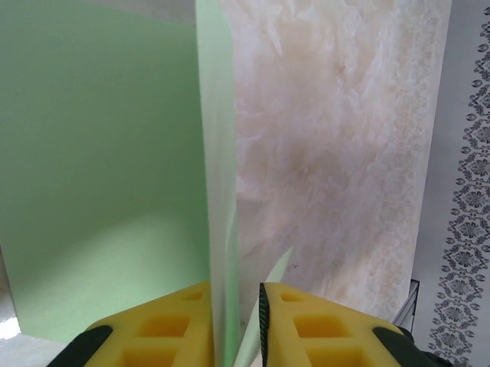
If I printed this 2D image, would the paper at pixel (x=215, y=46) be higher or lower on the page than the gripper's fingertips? In the 2D image, the paper at pixel (x=215, y=46) appears higher than the gripper's fingertips.
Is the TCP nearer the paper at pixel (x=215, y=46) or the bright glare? The bright glare is closer.
